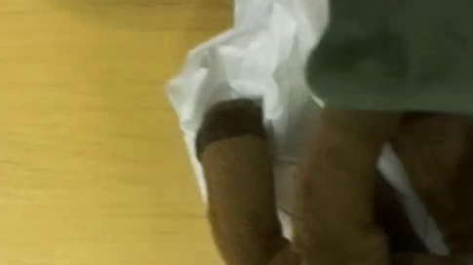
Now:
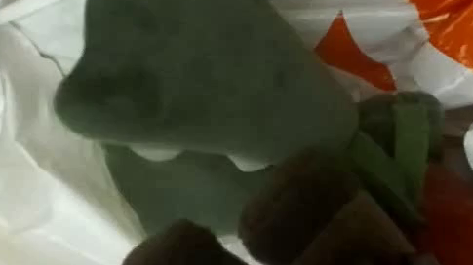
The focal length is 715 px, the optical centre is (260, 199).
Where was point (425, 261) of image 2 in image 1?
on the gripper
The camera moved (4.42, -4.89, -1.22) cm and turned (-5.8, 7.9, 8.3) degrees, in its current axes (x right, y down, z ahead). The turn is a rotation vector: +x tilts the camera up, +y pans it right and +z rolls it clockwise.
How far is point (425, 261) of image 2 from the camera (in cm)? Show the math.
Match in image 1: it moves with the camera, so can't triangulate
Depth ≈ 15.8 cm
